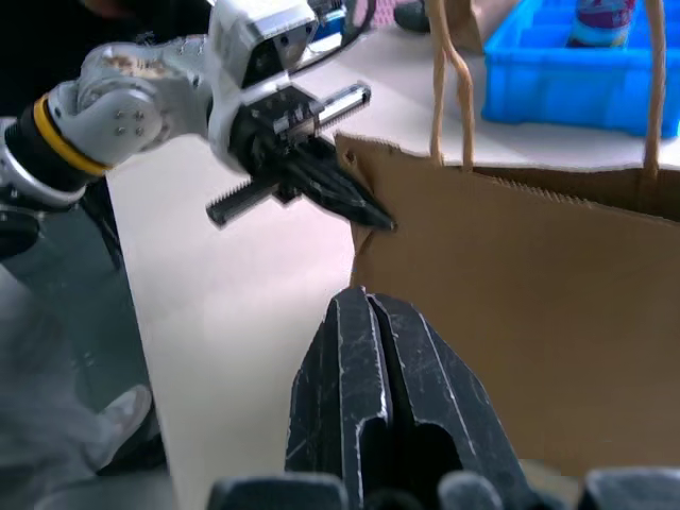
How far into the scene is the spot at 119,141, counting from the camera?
Approx. 26.6 centimeters

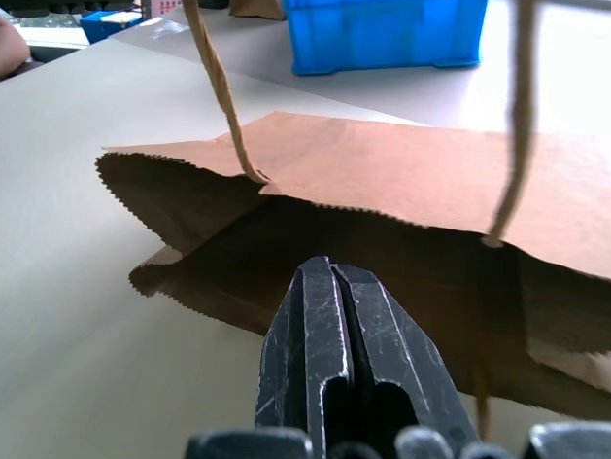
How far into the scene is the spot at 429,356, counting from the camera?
Approx. 6.3 centimeters

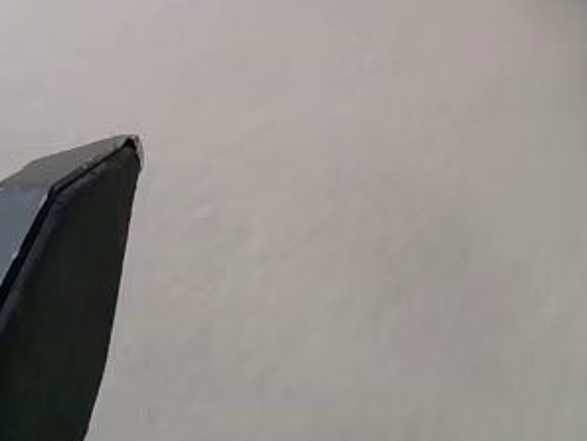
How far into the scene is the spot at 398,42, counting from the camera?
Approx. 17.6 centimeters

